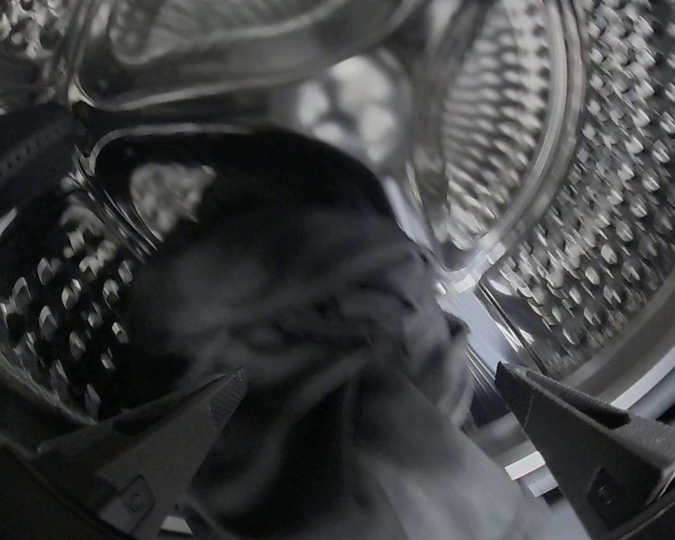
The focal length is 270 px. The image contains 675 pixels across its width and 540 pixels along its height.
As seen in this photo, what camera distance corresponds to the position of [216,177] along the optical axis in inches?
8.25

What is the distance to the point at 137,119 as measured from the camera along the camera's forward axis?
16.6 cm

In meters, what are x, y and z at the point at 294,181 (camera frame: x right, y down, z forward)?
(-0.036, -0.072, 0.210)

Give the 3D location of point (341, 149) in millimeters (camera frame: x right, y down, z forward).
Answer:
(2, -91, 189)

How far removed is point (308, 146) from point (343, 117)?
0.114 feet

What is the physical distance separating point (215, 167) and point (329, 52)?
0.424ft

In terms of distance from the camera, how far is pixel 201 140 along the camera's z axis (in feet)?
0.603

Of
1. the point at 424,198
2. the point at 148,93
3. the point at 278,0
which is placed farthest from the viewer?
the point at 424,198

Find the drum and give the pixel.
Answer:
(611, 151)

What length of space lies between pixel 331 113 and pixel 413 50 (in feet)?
0.240

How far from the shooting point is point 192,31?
0.421ft

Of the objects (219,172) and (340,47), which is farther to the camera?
(219,172)

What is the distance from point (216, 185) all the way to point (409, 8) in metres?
0.203

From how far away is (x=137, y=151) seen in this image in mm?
187

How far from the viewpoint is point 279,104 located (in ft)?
0.534

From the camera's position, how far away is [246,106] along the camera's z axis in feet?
0.538

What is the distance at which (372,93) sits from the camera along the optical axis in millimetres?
158

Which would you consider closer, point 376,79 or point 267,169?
point 376,79
